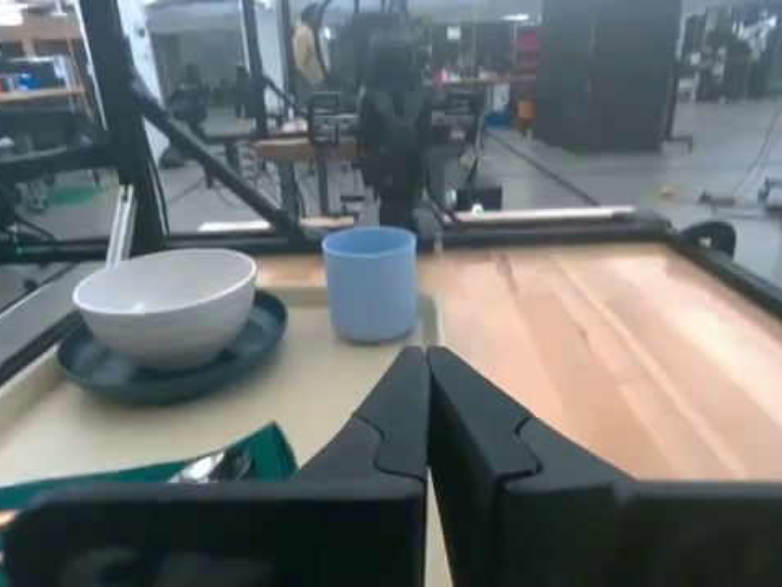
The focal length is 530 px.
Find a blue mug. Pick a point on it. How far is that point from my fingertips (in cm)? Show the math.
Where the fingertips would meet: at (427, 381), depth ≈ 10.9 cm
Blue mug: at (364, 326), depth ≈ 48.0 cm
Forward = object depth - fingertip depth = 48.0 - 10.9 = 37.1 cm
Right of the fingertips ≈ -2.2 cm
Down from the fingertips ≈ 1.3 cm
Distance = √(forward² + right² + down²) = √(37.1² + (-2.2)² + 1.3²) = 37.2 cm
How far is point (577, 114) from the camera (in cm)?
529.0
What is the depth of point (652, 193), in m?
4.146
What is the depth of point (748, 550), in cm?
3.4
